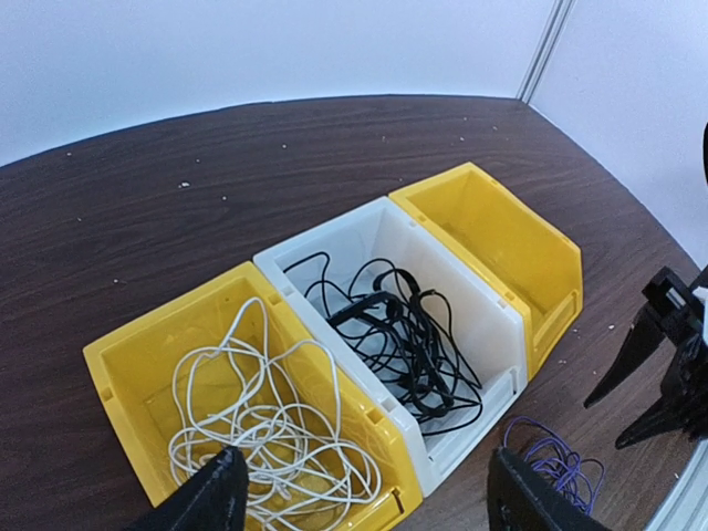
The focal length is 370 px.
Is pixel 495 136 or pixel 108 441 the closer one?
pixel 108 441

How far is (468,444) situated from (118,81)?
1.967 feet

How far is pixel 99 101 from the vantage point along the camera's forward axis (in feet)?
1.33

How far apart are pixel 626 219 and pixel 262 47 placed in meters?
0.65

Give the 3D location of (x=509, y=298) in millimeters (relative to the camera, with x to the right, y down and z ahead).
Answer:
(102, 15, 246)

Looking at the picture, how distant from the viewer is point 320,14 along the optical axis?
1.555 ft

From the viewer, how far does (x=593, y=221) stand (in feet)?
1.58

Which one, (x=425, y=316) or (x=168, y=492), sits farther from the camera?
(x=425, y=316)

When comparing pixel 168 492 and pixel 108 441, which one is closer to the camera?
pixel 168 492

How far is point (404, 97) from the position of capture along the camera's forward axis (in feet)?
2.03

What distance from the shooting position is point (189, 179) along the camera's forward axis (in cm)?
38.3

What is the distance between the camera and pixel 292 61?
0.52 meters

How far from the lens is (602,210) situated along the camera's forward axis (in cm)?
51.2

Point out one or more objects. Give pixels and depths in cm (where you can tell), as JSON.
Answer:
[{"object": "yellow bin", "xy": [167, 333], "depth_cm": 19.9}, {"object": "white cable", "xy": [267, 433]}]

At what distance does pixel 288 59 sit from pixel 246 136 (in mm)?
173

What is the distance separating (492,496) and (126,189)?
438 mm

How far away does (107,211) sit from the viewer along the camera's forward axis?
1.093 ft

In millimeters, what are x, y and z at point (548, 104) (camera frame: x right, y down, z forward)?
(442, -412, 754)
